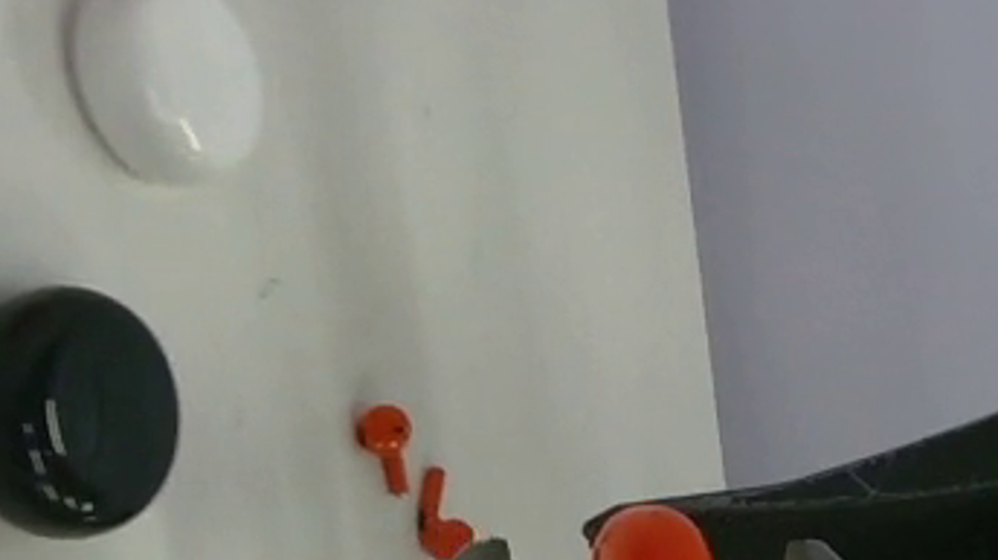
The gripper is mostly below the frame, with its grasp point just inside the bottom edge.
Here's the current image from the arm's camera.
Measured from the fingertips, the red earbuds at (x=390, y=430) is 0.209 meters away.
